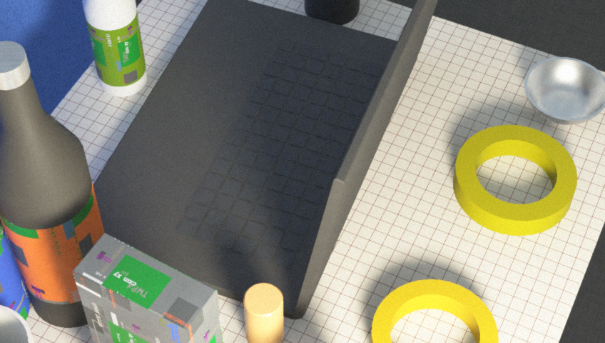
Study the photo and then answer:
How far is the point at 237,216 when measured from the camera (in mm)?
1040

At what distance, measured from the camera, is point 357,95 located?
1.13 m

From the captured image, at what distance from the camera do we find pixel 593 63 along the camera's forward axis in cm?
228.1

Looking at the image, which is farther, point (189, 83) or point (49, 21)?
point (49, 21)

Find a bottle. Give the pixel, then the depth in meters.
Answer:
[43, 195], 0.834 meters

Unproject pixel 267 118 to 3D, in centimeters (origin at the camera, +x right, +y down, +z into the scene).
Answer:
(-3.4, -5.2, 111.1)

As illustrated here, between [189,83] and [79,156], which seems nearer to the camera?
[79,156]

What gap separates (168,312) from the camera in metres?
0.79

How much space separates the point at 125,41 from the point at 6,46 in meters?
0.32

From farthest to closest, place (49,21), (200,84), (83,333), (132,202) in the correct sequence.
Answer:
(49,21)
(200,84)
(132,202)
(83,333)

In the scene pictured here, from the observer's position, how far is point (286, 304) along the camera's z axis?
0.98 metres

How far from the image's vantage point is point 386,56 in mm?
1164

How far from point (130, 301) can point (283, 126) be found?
0.36m

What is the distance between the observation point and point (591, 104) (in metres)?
1.13

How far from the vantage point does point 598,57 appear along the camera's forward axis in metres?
2.29

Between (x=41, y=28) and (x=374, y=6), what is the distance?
1.279 feet

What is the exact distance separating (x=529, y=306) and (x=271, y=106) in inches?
12.63

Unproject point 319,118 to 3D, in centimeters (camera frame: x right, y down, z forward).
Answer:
(1.7, -5.2, 111.2)
